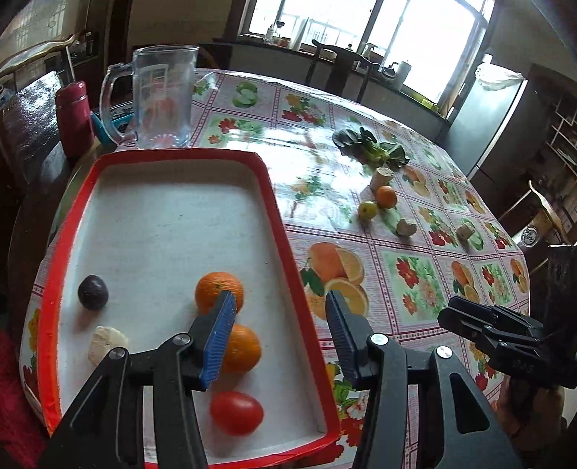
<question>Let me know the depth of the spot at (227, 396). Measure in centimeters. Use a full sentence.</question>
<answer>The spot at (227, 396) has a depth from the camera of 11.2 cm.</answer>
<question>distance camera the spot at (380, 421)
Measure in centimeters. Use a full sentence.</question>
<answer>The spot at (380, 421) sits 4.0 cm from the camera.</answer>
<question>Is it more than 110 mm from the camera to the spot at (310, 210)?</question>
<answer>Yes.</answer>
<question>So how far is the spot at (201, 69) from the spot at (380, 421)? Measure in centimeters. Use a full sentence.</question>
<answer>The spot at (201, 69) and the spot at (380, 421) sit about 58.0 cm from each other.</answer>
